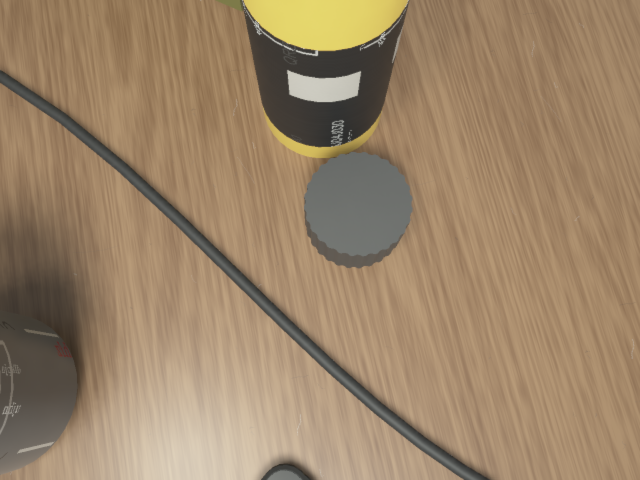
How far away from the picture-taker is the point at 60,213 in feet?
0.98

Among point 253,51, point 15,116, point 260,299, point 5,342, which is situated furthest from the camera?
point 15,116

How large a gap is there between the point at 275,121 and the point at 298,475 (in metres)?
0.16

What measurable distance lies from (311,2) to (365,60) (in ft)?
0.13

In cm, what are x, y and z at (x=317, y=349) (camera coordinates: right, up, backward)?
(-0.1, -5.1, -27.9)

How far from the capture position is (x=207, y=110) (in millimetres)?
313

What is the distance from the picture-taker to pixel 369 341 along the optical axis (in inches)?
11.25

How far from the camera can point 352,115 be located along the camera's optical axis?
26.3cm

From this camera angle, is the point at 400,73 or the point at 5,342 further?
the point at 400,73

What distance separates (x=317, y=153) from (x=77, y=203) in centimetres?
12.4

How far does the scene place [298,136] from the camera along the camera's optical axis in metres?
0.28

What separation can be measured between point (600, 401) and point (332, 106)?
0.609 ft

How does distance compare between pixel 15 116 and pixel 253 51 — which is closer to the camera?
pixel 253 51

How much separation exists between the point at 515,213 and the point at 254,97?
5.82 inches

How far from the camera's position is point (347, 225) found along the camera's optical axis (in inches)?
10.56

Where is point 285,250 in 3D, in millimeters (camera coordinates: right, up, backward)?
(-17, -5, -296)

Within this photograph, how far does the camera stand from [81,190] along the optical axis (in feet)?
0.99

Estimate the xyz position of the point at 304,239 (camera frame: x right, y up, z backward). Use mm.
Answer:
(-8, 0, -297)

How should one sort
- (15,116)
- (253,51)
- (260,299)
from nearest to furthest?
(253,51)
(260,299)
(15,116)

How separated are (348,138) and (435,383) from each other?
0.12 m

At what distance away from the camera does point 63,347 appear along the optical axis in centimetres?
27.3

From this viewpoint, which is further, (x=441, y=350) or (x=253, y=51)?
(x=441, y=350)

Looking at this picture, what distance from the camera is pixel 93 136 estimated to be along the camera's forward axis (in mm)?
305
